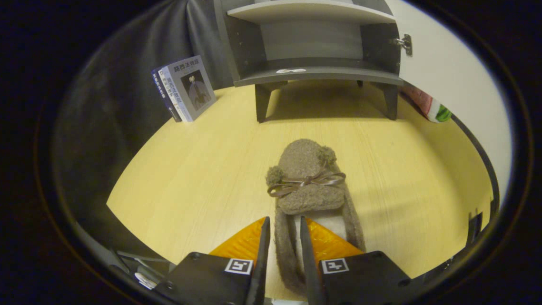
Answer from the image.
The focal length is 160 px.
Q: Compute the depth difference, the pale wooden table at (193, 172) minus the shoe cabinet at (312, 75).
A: It's 2.1 inches deeper.
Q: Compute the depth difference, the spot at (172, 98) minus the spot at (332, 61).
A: It's 3.3 inches deeper.
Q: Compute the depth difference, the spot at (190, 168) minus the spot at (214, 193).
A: It's 2.3 inches deeper.
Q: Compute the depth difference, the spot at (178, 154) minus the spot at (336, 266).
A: It's 11.7 inches deeper.
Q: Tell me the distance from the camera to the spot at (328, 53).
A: Looks like 16.1 inches.
